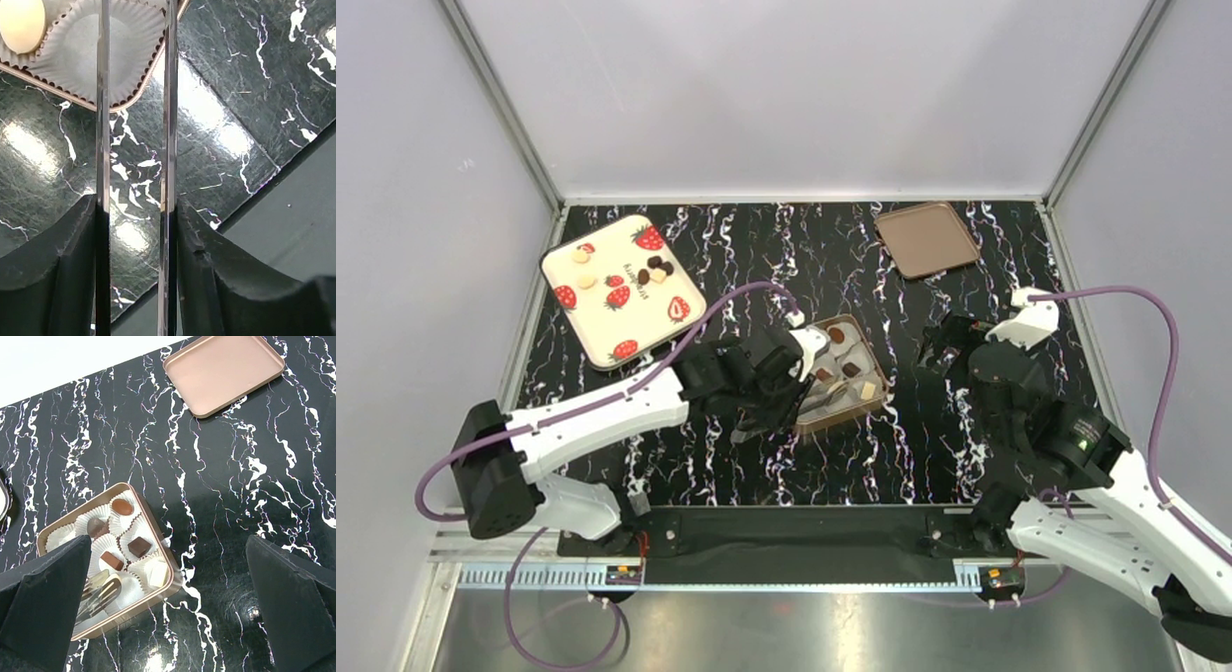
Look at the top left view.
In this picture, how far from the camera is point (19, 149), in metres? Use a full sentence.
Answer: Measured from the camera, point (19, 149) is 0.256 metres away.
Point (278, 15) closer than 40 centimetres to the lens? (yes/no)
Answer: Yes
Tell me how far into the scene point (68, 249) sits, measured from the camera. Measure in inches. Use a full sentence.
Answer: The range from the camera to point (68, 249) is 3.6 inches.
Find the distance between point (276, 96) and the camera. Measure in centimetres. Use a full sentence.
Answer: The camera is separated from point (276, 96) by 28.1 centimetres.
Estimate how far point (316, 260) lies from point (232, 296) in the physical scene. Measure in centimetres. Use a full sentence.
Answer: Point (232, 296) and point (316, 260) are 29.6 centimetres apart.
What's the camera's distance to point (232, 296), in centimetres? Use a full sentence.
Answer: In camera coordinates, point (232, 296) has a depth of 6.3 centimetres.
